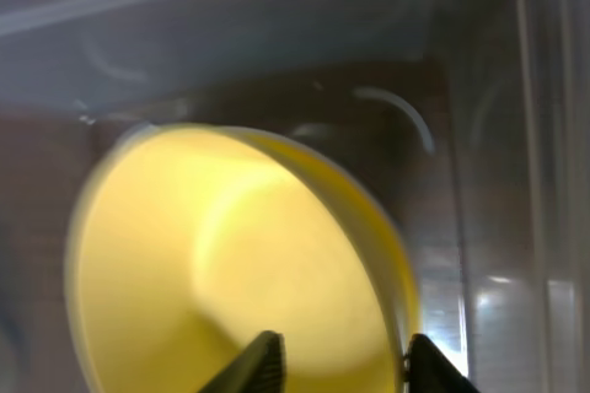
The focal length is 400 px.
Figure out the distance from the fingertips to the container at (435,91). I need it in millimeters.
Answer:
Approx. 108 mm
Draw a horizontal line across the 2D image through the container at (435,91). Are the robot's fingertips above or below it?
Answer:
Below
